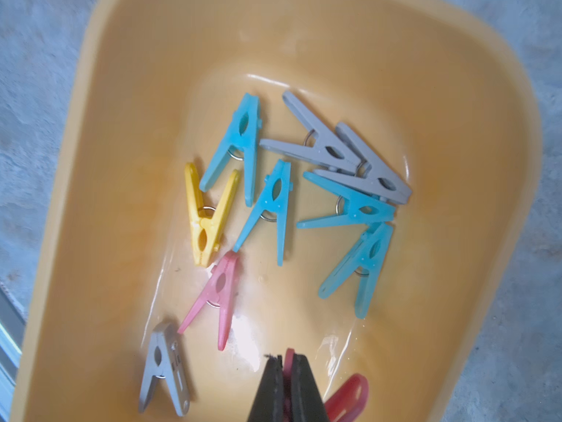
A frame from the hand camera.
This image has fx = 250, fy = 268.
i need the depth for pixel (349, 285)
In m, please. Looks like 0.151 m.
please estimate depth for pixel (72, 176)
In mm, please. The camera is 89 mm from pixel (72, 176).
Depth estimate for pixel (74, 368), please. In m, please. It's roughly 0.112 m from the lens.
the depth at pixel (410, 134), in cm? It's about 13.9 cm away.
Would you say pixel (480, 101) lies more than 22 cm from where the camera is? nope
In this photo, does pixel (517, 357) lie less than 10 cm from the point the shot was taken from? nope
